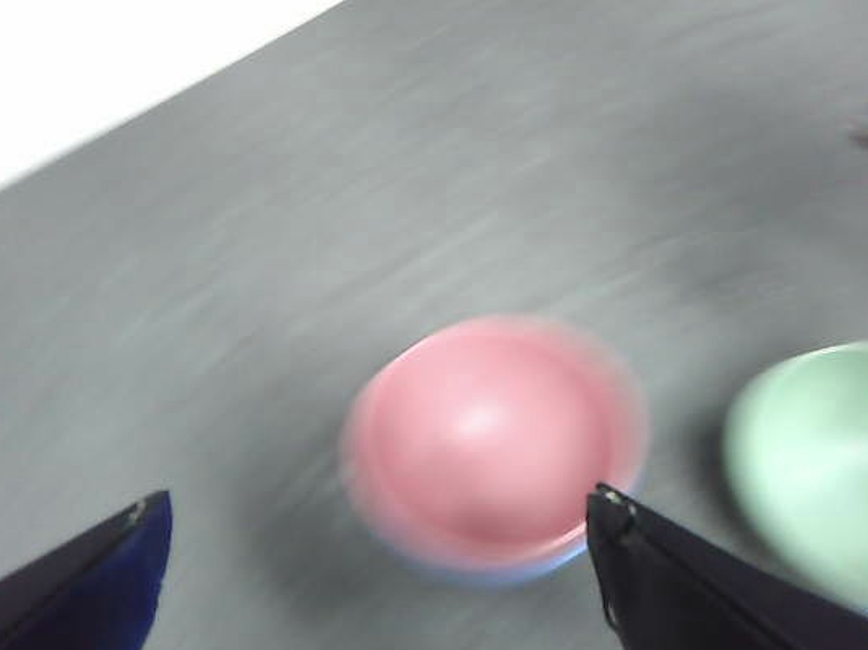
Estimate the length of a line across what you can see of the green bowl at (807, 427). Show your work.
Physical span ≈ 13.4 cm
Edge pixels: (805, 354), (805, 574)
Span in the image = 574 - 354 = 220 px
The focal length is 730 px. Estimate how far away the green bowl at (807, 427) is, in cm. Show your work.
Distance from the camera = focal length · physical span / span in the image = 730 · 13.4 / 220 = 44.5 cm
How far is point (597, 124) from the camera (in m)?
0.649
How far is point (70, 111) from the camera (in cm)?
74.2
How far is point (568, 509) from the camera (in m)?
0.428
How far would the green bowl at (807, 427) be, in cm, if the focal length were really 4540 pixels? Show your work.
Distance from the camera = focal length · physical span / span in the image = 4540 · 13.4 / 220 = 276.5 cm
